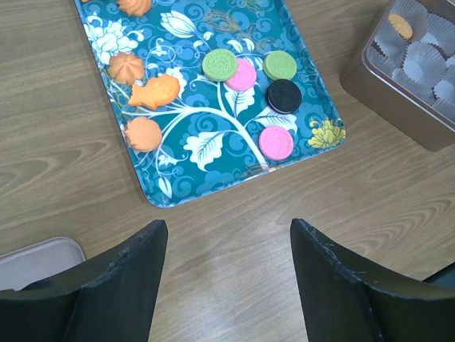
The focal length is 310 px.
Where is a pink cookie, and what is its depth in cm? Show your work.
Position in the image: (243, 79)
Opposite edges: (235, 73), (254, 82)
Apparent size = √((254 - 235)² + (82 - 73)²) = 21 px
Physical size ≈ 2.6 cm
Distance = focal length · physical size / apparent size = 310 · 2.6 / 21 = 38.4 cm
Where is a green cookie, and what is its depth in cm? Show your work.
Position in the image: (221, 62)
Opposite edges: (202, 65), (237, 65)
Apparent size = 237 - 202 = 35 px
Physical size ≈ 4.2 cm
Distance = focal length · physical size / apparent size = 310 · 4.2 / 35 = 37.2 cm
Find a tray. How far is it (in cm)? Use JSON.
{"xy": [208, 153], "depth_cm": 36.8}
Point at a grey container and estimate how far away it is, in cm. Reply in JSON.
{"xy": [385, 97], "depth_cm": 41.0}
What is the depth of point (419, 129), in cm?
42.3
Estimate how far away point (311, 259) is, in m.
0.11
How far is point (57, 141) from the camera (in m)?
0.34
